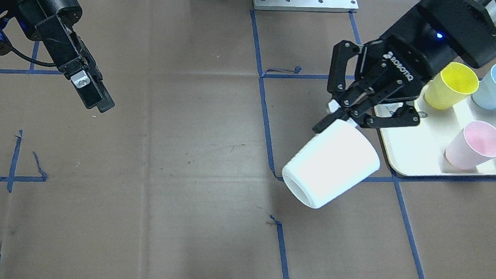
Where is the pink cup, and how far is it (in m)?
(483, 143), 0.874 m
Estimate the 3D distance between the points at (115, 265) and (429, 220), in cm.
57.5
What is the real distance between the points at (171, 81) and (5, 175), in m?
0.375
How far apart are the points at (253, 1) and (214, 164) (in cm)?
43.3
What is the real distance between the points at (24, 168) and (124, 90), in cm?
25.0
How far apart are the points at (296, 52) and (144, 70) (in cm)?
34.7
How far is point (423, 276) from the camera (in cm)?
79.1
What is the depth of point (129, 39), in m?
1.007
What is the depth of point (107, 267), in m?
0.770
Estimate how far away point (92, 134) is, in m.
0.897
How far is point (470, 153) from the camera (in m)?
0.838
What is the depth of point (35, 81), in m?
0.950
